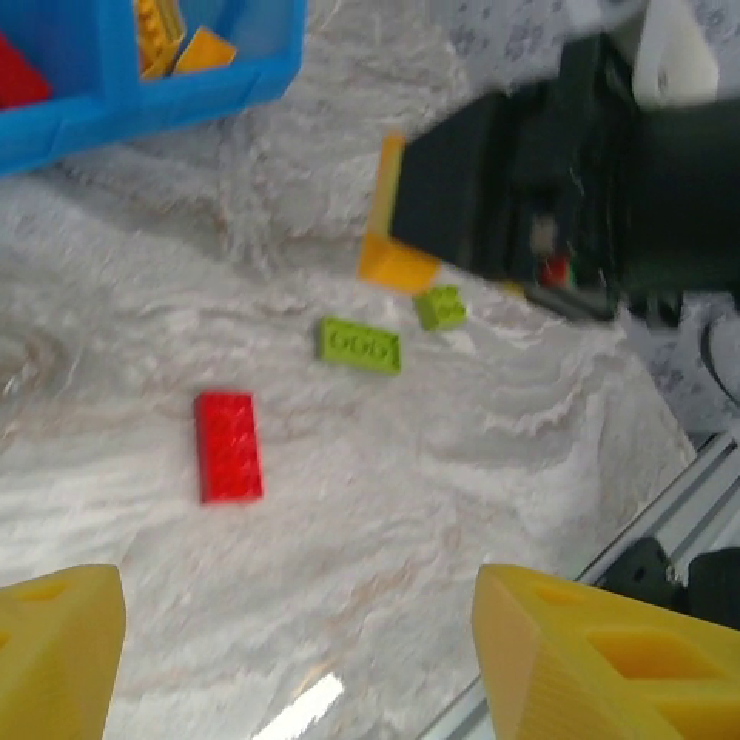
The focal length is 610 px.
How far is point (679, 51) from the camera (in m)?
0.190
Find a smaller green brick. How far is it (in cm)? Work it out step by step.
Pixel: (440, 307)
Edge pixels: (418, 317), (461, 300)
Size in pixels = sqrt((461 - 418)^2 + (317 - 300)^2) = 46 px
Real size: about 3.7 cm
Distance from the camera = focal length * real size / size in pixels = 610 * 3.7 / 46 = 49.1 cm
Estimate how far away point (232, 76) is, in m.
0.403
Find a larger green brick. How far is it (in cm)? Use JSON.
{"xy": [359, 343], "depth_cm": 43.2}
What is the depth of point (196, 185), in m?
0.426
